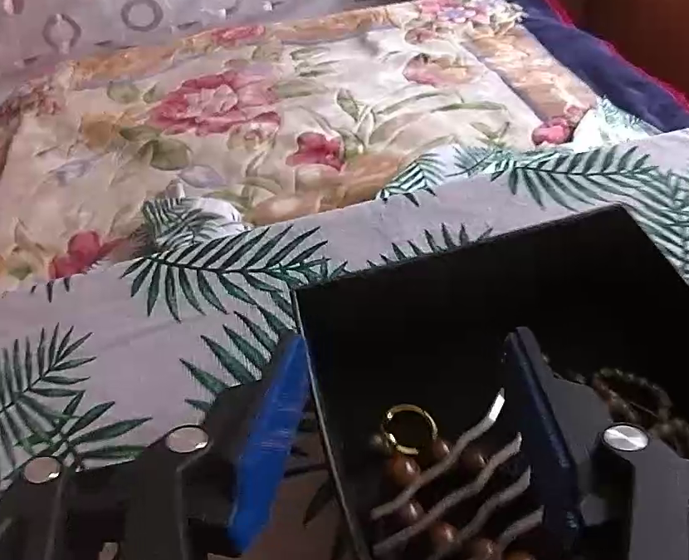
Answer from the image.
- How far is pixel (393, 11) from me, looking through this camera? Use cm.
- 117.7 cm.
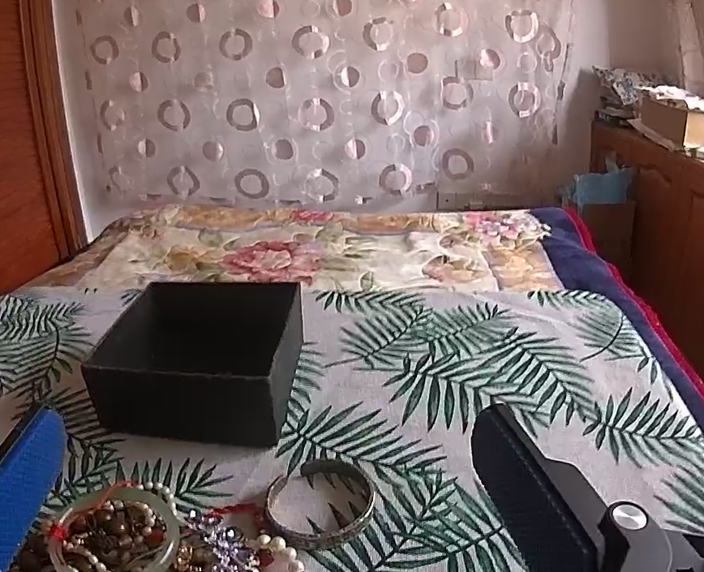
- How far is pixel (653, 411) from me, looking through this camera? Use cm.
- 31.2 cm.
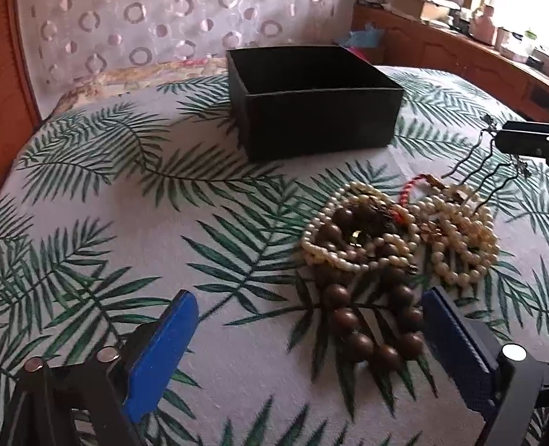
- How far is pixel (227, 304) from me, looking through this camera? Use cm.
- 14.8 cm.
